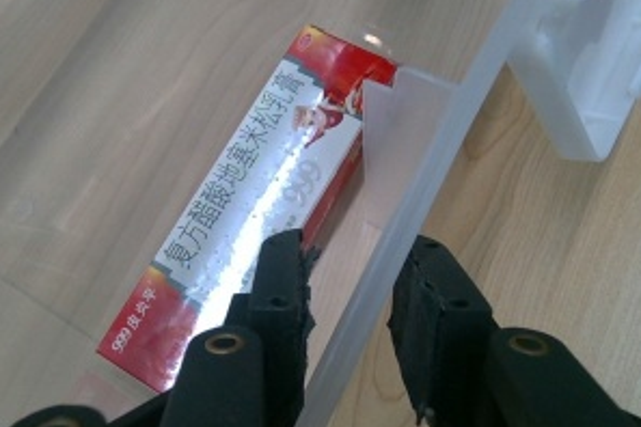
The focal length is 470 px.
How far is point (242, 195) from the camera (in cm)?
17.0
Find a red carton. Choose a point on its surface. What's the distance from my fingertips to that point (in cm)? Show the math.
Where the fingertips would meet: pixel (342, 275), depth ≈ 11.4 cm
Red carton: pixel (290, 158), depth ≈ 17.2 cm
Forward = object depth - fingertip depth = 17.2 - 11.4 = 5.8 cm
Right of the fingertips ≈ -1.4 cm
Down from the fingertips ≈ -3.9 cm
Total distance = √(forward² + right² + down²) = √(5.8² + (-1.4)² + (-3.9)²) = 7.1 cm
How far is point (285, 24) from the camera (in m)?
0.21
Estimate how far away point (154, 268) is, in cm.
16.7
